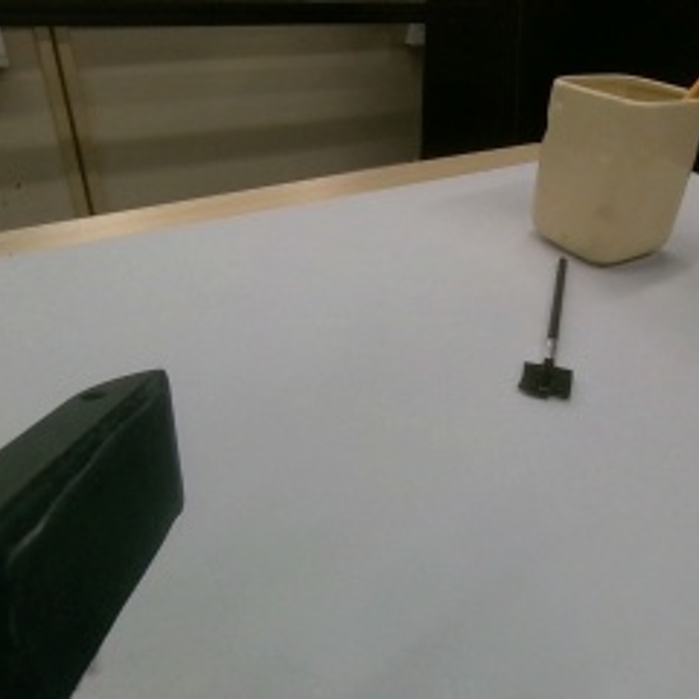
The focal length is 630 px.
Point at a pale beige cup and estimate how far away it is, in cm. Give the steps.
Position in the image: (618, 147)
Opposite edges: (540, 152), (685, 186)
Apparent span = sqrt((685 - 540)^2 + (186 - 152)^2) = 149 px
Real span: about 9.8 cm
Distance = focal length * real span / apparent span = 630 * 9.8 / 149 = 41.4 cm
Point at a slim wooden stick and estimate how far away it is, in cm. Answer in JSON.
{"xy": [697, 91], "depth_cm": 41.5}
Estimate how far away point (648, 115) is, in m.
0.38
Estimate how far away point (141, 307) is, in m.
0.35
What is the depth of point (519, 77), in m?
1.44
